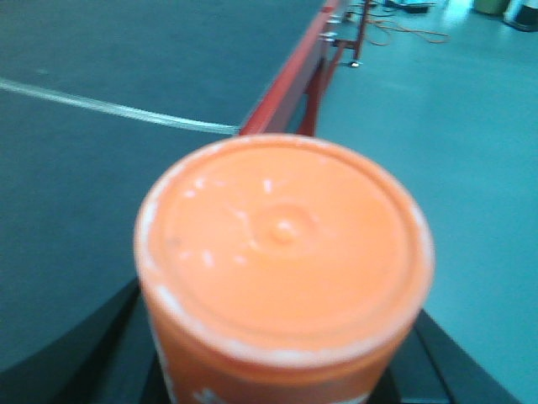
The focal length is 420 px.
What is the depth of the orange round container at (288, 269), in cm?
7.4
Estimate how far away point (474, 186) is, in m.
2.27
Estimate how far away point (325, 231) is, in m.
0.08
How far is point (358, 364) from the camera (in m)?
0.07
